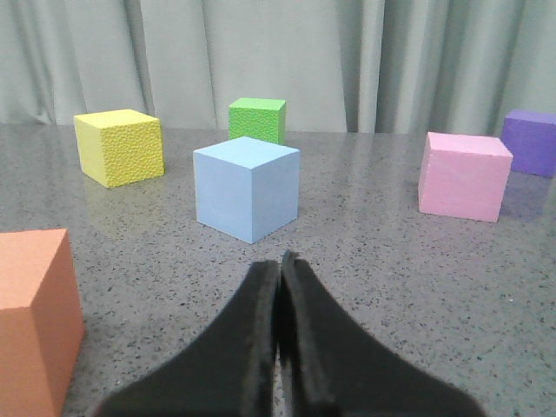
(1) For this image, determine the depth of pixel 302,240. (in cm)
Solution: 32.6 centimeters.
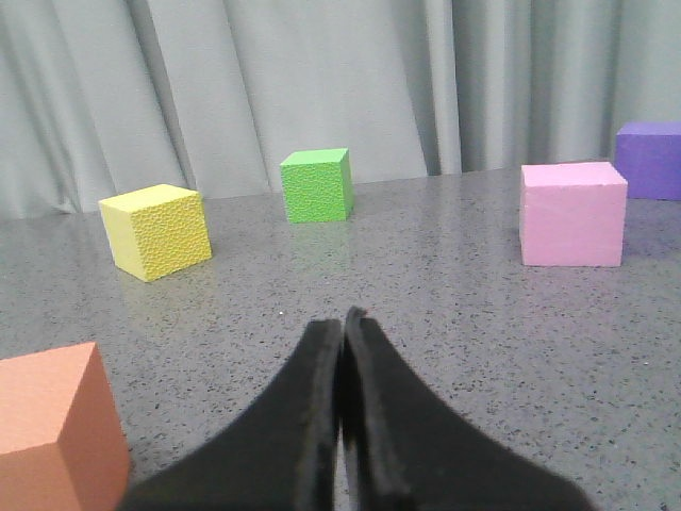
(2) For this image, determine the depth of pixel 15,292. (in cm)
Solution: 43.0 centimeters.
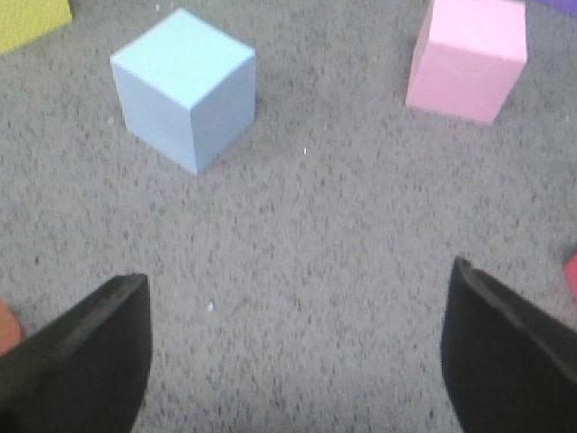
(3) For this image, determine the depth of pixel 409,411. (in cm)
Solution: 28.6 centimeters.
